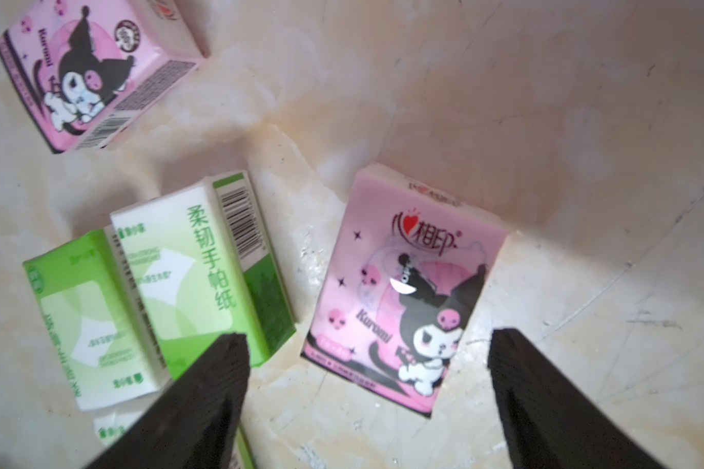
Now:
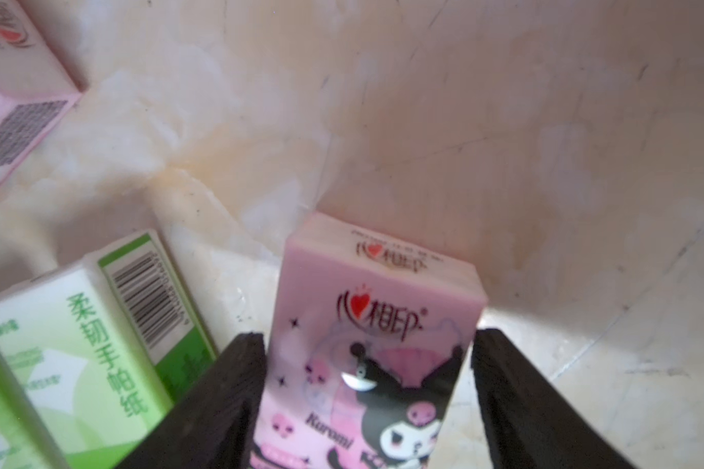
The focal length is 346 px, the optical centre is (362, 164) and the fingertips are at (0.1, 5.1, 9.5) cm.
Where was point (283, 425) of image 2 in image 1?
[337, 318]
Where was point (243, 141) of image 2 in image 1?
[326, 105]
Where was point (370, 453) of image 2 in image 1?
[404, 349]
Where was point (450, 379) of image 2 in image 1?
[473, 293]
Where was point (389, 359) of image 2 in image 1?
[428, 270]
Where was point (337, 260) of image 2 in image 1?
[396, 189]
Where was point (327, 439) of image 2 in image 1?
[371, 332]
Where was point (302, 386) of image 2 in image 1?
[357, 286]
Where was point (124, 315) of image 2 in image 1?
[226, 228]
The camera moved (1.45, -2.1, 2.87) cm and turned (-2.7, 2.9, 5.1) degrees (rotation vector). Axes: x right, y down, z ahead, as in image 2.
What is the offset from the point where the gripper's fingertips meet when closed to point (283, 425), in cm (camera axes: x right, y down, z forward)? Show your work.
Same point in image 1: (337, 318)
Lens distortion: small
Corrected for the turn = (337, 318) rotated by (2.7, -2.9, -5.1) degrees = (333, 302)
Disparity in y = 302 - 425 = -123 px
Pixels from centre = 302 - 164 = 138 px
Depth = (focal length * move down - pixels from centre * move ahead) / disparity = (346 * (-2.1) - 138 * 2.87) / (-123) = (-726.6 - 396.06) / (-123) = -1122.66 / (-123) = 9.1 cm
Right of the camera: about -2.1 cm
Down from the camera: about 6.5 cm
From the fingertips = (right, down, depth) - fingertips = (-2.1, 6.5, 9.1) - (0.1, 5.1, 9.5) = (-2.2, 1.4, -0.4) cm
Between the fingers? maybe
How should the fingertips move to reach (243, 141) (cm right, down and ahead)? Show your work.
Same point in image 1: (326, 105)
Lens distortion: small
Corrected for the turn = (326, 105) rotated by (2.7, -2.9, -5.1) degrees = (302, 92)
Disparity in x = 302 - 243 = 59 px
Pixels from centre = 302 - 362 = -60 px
Depth = (focal length * move right - pixels from centre * move ahead) / disparity = (346 * 1.45 - (-60) * 2.87) / 59 = (501.7 - (-172.2)) / 59 = 673.9 / 59 = 11.4 cm
Right of the camera = (x - centre x) * depth / focal length = (243 - 362) * 11.4 / 346 = -3.9 cm
Down from the camera = (y - centre y) * depth / focal length = (141 - 164) * 11.4 / 346 = -0.8 cm
From the fingertips = (right, down, depth) - fingertips = (-3.9, -0.8, 11.4) - (0.1, 5.1, 9.5) = (-4.0, -5.9, 1.9) cm
Between the fingers? no
